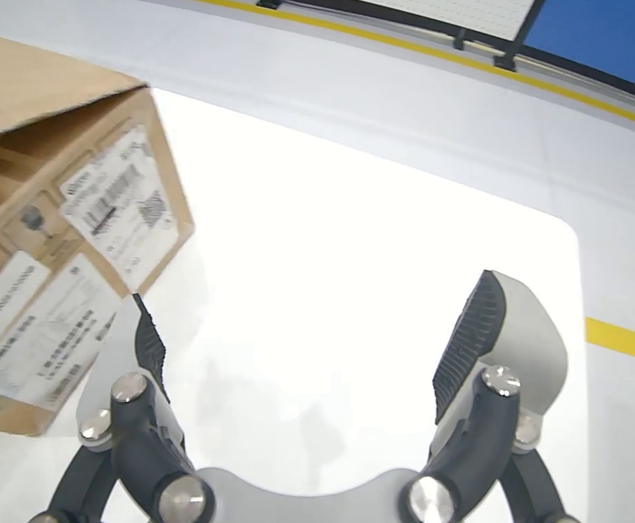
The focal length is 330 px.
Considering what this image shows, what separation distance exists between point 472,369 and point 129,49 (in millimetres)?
2153

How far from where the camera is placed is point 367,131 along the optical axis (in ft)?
4.875

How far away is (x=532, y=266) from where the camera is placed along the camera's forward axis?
15.07 inches

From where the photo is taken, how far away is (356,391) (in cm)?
29.4

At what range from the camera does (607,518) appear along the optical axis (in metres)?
0.781

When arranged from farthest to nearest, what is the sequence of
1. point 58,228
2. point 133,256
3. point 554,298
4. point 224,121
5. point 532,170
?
point 532,170
point 224,121
point 554,298
point 133,256
point 58,228

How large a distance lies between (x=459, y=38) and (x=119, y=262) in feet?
7.714

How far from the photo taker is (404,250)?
377 mm

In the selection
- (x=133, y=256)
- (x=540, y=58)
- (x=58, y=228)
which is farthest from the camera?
(x=540, y=58)

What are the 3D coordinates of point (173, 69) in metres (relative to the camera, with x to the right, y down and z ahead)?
(-0.707, -0.922, 1.588)

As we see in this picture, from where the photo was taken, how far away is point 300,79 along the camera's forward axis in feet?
5.400

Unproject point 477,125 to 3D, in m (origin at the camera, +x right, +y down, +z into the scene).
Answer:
(0.780, -0.654, 1.600)

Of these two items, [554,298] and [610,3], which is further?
[610,3]

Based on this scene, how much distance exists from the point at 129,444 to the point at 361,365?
25.8 cm

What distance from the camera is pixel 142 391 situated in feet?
0.252

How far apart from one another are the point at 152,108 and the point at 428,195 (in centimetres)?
31.9

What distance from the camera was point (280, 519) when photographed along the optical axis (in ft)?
0.182

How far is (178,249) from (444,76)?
77.36 inches

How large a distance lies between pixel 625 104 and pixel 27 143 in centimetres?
278.4

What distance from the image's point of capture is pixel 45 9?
5.862 feet

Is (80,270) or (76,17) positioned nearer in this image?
(80,270)

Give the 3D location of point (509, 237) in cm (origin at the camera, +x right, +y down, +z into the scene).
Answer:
(23.3, -2.5, 40.1)
